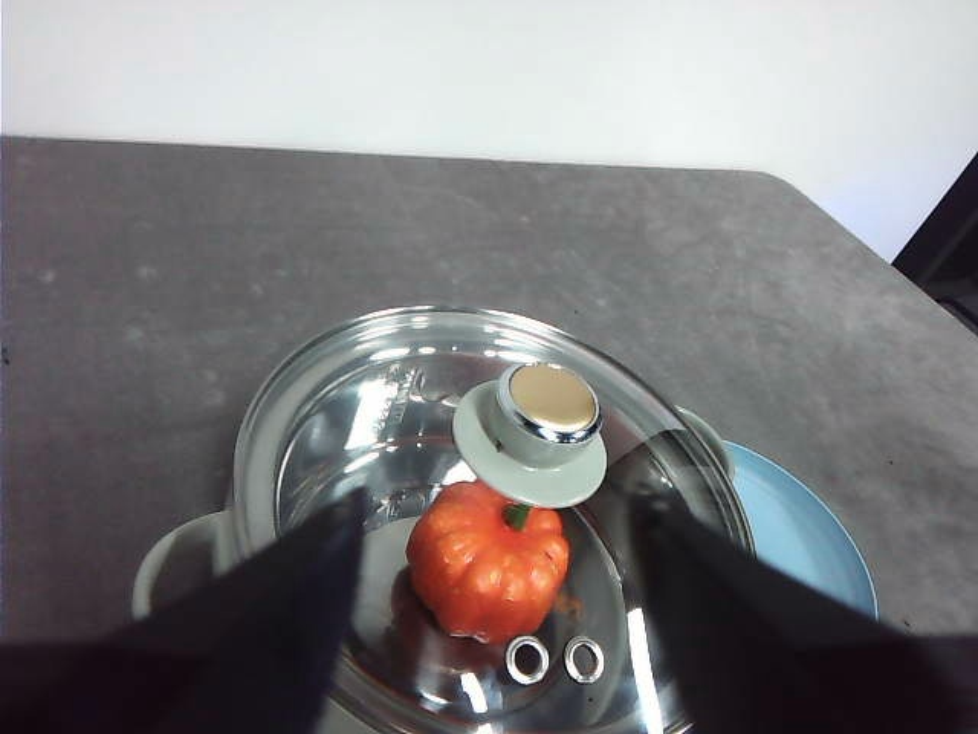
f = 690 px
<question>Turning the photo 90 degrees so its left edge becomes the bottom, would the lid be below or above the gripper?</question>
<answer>below</answer>
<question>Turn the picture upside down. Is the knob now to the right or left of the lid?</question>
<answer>left</answer>
